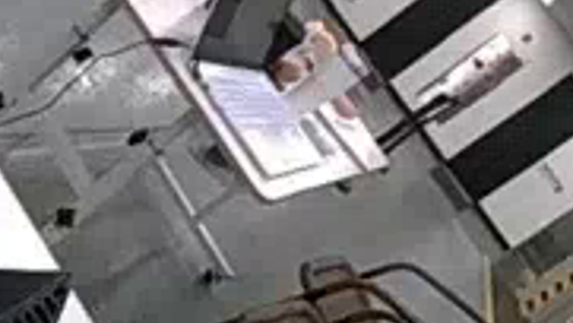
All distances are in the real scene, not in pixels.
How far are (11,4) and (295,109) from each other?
1.374 m

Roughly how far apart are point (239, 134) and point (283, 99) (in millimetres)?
422

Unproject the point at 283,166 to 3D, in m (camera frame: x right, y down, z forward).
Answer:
(-0.004, 0.006, 1.233)

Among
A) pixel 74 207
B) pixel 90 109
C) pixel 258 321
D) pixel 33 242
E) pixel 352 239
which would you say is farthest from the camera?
pixel 352 239

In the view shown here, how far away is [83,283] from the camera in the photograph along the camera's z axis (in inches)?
70.80

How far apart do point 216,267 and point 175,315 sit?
297mm

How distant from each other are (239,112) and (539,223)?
29.842ft

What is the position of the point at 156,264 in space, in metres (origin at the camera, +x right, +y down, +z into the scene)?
(-0.386, 0.303, 2.134)

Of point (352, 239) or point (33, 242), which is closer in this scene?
point (33, 242)

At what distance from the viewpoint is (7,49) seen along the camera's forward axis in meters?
2.255

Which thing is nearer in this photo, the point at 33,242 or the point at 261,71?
the point at 33,242

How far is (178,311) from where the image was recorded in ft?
6.847

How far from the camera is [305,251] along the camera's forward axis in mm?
3347

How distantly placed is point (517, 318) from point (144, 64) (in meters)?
5.841

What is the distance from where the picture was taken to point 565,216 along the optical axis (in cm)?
940.2

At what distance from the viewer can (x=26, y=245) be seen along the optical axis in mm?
481

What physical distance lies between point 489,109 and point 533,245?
79.75 inches

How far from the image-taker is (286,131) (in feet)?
4.613

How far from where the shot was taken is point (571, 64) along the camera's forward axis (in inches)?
347.54

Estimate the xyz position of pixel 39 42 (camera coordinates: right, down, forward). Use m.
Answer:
(-0.874, -0.425, 2.446)

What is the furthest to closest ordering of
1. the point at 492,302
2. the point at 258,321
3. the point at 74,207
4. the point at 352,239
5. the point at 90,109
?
the point at 492,302, the point at 352,239, the point at 90,109, the point at 258,321, the point at 74,207

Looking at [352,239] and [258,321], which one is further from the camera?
[352,239]

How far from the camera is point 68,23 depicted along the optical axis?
2.731m
